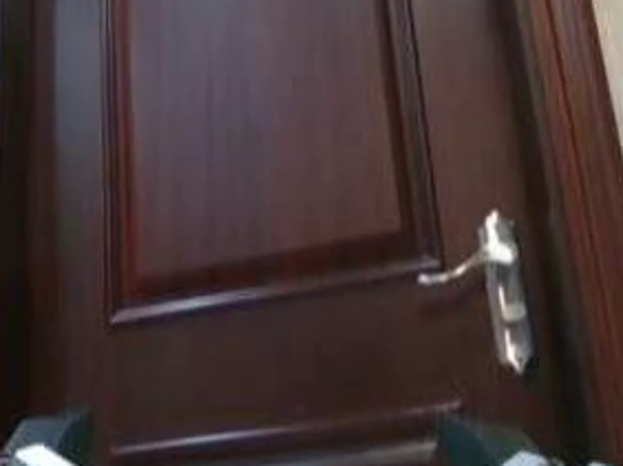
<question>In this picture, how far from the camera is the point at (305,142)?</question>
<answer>Along the camera's viewing axis, the point at (305,142) is 96.8 centimetres out.</answer>
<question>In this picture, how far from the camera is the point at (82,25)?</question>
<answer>Along the camera's viewing axis, the point at (82,25) is 104.5 centimetres out.</answer>
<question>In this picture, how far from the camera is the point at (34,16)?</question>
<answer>Along the camera's viewing axis, the point at (34,16) is 104.9 centimetres out.</answer>
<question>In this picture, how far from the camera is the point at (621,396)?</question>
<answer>Along the camera's viewing axis, the point at (621,396) is 76.0 centimetres out.</answer>
